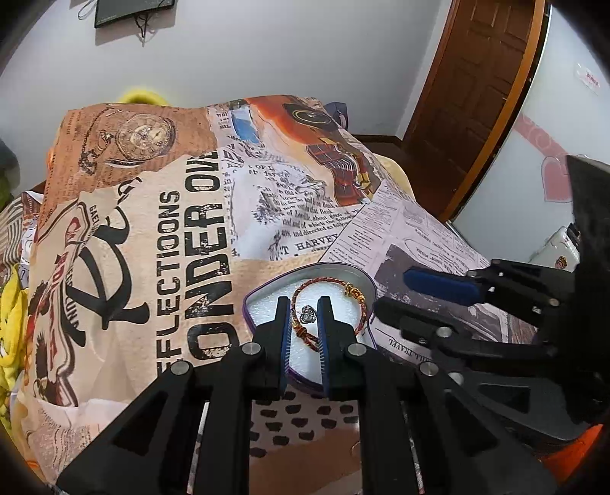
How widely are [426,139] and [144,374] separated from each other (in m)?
2.152

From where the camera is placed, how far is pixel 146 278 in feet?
0.553

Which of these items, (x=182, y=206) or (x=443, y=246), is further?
(x=443, y=246)

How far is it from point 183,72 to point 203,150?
36.18 inches

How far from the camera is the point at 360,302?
0.170 m

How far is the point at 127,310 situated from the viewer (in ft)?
0.462

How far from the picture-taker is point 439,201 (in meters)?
1.510

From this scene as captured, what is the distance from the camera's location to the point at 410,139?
181.6cm

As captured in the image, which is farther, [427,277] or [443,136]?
[443,136]

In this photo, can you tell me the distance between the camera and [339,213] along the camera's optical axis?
0.288 m

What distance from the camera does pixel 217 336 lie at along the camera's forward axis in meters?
0.156

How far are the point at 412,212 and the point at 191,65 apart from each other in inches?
47.88

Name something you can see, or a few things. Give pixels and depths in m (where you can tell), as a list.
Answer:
- heart-shaped tin [343,269]: 0.187 m
- newspaper-print bedspread [153,229]: 0.194 m
- wooden door [477,95]: 1.086 m
- red braided bracelet [324,282]

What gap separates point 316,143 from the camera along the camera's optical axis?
0.488 meters

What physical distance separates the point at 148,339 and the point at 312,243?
0.176 m

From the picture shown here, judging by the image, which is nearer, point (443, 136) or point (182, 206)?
point (182, 206)

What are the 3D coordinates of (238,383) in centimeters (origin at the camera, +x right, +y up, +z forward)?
(-2.0, -4.2, 6.1)

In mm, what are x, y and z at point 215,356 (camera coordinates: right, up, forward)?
(-66, -81, 148)
